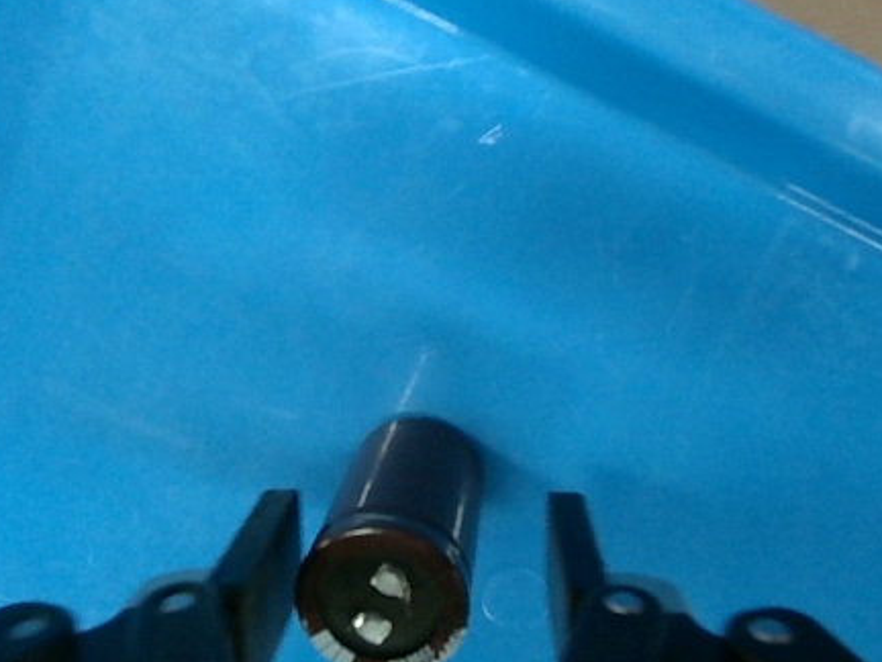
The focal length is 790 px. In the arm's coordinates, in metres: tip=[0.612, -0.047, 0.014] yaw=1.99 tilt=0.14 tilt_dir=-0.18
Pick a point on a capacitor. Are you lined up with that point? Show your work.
Capacitor: at (401, 519)
Going straight down, the gripper lands at: (420, 561)
Gap right in the picture ~ 0.002 m
Gap up in the picture ~ 0.023 m
Picture right, in the arm's axes = (cos(yaw), sin(yaw)) = (cos(1.99), sin(1.99)) = (-0.407, 0.913)
Picture up, in the arm's axes = (-sin(yaw), cos(yaw)) = (-0.913, -0.407)
Move = gap right * picture right + gap up * picture up = 0.002 * (-0.407, 0.913) + 0.023 * (-0.913, -0.407) = (-0.022, -0.008) m
Target = tip + move = (0.612, -0.047) + (-0.022, -0.008) = (0.590, -0.055) m
Length of the move = sqrt((-0.022)**2 + (-0.008)**2) = 0.023 m
Lined up (within 0.02 m)? 0.023 >= 0.02, so no
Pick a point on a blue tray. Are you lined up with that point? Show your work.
Blue tray: at (117, 172)
Going straight down, the gripper lands at: (420, 561)
Gap right in the picture ~ -0.065 m
Gap up in the picture ~ 0.079 m
Picture right, in the arm's axes = (cos(yaw), sin(yaw)) = (cos(1.99), sin(1.99)) = (-0.407, 0.913)
Picture up, in the arm's axes = (-sin(yaw), cos(yaw)) = (-0.913, -0.407)
Move = gap right * picture right + gap up * picture up = -0.065 * (-0.407, 0.913) + 0.079 * (-0.913, -0.407) = (-0.046, -0.091) m
Target = tip + move = (0.612, -0.047) + (-0.046, -0.091) = (0.566, -0.138) m
Length of the move = sqrt((-0.046)**2 + (-0.091)**2) = 0.102 m
Lined up (within 0.02 m)? 0.102 >= 0.02, so no
